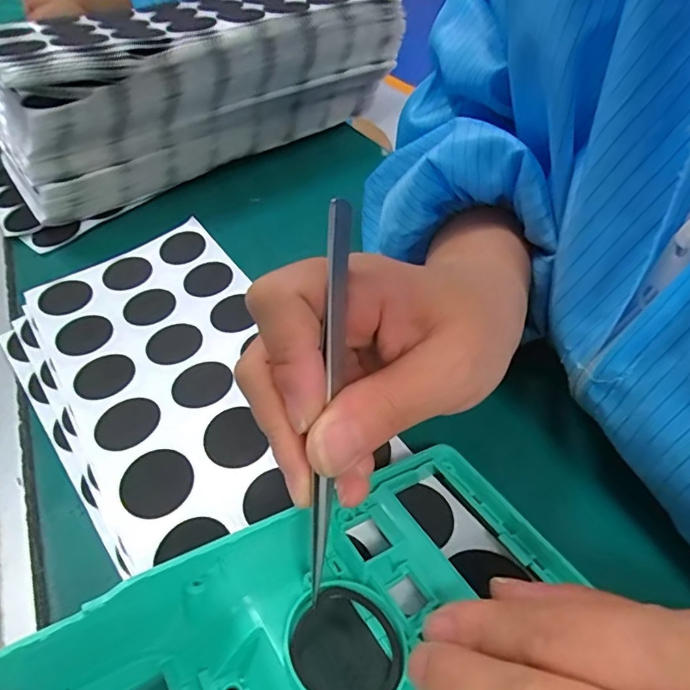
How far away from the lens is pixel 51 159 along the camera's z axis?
31.9 centimetres

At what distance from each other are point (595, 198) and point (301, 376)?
0.373ft

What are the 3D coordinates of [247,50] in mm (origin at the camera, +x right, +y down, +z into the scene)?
(-69, -209, 350)

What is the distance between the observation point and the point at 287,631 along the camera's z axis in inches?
6.17

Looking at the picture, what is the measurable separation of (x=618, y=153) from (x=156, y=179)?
0.322 meters

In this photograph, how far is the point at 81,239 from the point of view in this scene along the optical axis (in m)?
0.360

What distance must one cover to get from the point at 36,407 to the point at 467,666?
0.227m

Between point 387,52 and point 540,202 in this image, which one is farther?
point 387,52

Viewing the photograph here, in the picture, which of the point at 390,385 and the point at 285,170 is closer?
the point at 390,385

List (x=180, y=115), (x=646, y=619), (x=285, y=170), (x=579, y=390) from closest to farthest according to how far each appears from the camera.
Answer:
(x=646, y=619)
(x=579, y=390)
(x=180, y=115)
(x=285, y=170)

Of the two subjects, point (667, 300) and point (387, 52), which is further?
point (387, 52)

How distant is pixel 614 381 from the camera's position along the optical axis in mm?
178

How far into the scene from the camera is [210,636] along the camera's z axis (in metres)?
0.165

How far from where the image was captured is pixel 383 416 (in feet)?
0.480

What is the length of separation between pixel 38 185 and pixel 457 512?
325 millimetres

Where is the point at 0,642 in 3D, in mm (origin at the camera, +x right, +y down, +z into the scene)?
(-122, 105, 182)

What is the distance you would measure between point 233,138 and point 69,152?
122 millimetres

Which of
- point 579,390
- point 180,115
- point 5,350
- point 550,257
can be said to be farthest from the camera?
point 180,115

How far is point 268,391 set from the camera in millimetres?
152

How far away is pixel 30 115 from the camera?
0.969 ft

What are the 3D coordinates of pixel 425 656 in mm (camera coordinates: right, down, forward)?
(22, 86, 146)

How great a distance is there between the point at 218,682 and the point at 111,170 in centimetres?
32.0

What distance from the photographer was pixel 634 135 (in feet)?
0.511
